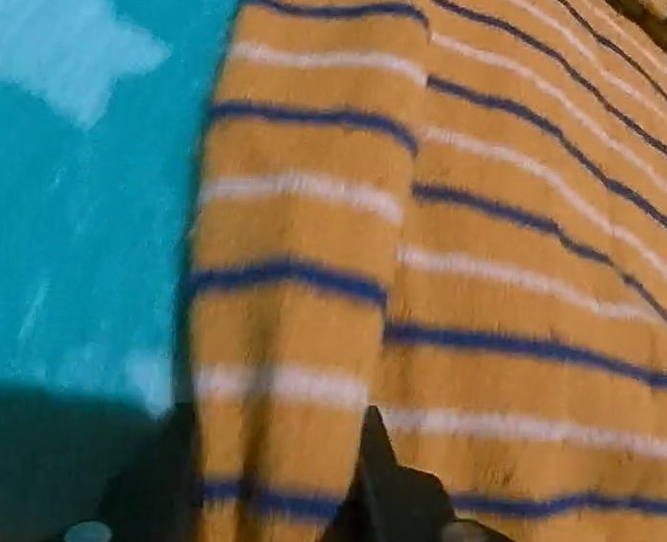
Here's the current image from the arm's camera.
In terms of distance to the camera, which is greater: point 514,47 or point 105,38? Point 514,47.
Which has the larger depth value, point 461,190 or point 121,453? Point 461,190 is the more distant one.
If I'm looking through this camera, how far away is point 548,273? About 0.157 meters from the camera.
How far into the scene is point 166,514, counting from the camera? It's 0.078 meters away.
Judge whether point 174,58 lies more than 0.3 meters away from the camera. no
